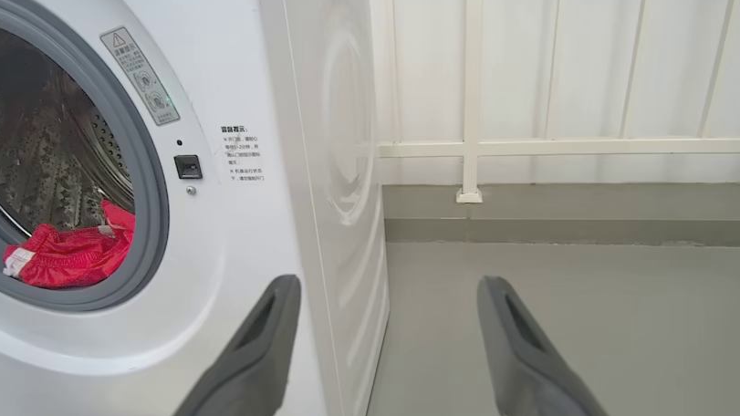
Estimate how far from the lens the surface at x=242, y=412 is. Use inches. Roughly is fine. Approximately 3 in.
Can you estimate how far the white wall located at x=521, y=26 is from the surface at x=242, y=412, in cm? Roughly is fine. Approximately 113 cm.
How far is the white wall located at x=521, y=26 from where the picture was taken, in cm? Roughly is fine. Approximately 103 cm.
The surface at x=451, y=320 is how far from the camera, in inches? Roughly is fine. Approximately 33 in.
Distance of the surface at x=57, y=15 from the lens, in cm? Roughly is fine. Approximately 35 cm.
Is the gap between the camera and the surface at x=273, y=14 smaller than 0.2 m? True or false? False.
